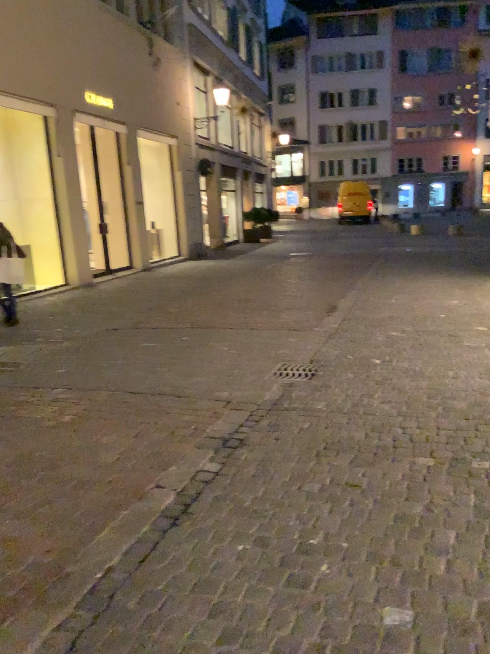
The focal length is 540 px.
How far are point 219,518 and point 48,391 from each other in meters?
2.44

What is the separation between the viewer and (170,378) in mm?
4582

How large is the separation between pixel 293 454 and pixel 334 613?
1260 mm

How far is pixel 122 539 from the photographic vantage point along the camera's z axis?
231 cm

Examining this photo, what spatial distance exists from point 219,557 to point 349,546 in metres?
0.51

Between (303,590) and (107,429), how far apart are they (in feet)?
6.47

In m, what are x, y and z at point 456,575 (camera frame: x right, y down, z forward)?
(0.75, 0.90, 1.91)

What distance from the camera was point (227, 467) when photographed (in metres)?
2.92

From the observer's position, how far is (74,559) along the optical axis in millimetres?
2184

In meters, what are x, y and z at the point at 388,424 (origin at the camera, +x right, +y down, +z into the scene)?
(0.89, 0.64, 3.33)

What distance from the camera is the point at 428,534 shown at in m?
2.16

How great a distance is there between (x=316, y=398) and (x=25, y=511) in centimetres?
208

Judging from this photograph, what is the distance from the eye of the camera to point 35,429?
356cm

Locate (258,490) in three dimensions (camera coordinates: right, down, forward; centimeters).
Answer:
(7, 83, 264)

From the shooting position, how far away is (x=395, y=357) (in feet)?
15.4

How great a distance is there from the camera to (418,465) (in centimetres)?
276

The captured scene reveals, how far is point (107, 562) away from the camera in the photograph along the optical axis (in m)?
2.16
